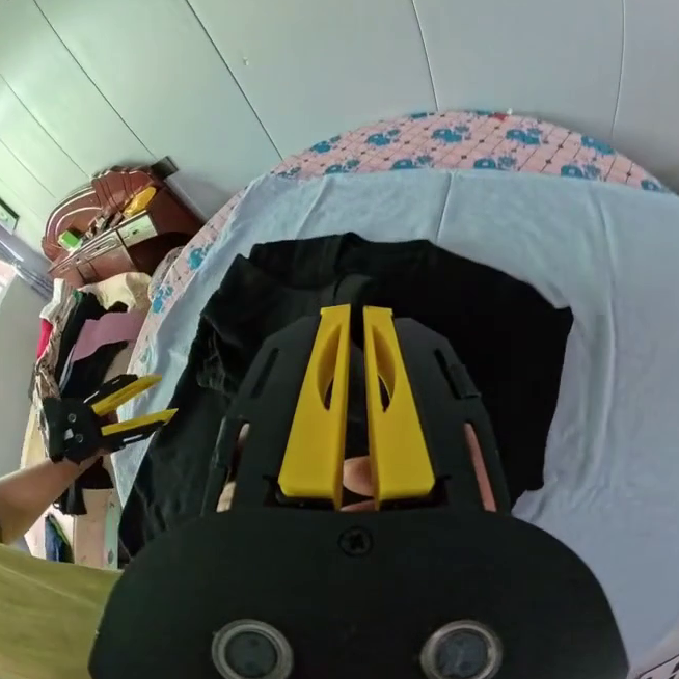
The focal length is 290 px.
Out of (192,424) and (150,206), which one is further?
(150,206)

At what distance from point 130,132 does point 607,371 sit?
79.66 inches

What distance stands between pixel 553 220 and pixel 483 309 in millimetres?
278

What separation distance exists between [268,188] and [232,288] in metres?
0.412

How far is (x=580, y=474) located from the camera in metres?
0.296

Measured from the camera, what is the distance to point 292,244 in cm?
67.6

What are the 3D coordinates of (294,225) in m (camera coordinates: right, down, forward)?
(-0.123, -0.299, 0.722)

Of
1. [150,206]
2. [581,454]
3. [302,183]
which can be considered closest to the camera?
[581,454]

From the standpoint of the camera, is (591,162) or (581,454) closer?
(581,454)

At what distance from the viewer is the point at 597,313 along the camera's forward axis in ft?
1.187

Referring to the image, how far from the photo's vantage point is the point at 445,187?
0.589m

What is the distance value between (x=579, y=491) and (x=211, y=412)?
0.679 meters

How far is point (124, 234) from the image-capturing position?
148.4 centimetres

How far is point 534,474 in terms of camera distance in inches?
12.75

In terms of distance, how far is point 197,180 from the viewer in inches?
52.30

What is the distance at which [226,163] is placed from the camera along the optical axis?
1.199 meters

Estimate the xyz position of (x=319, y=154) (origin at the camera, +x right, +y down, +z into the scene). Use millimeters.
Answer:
(-80, -643, 879)

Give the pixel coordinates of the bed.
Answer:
[652,335]
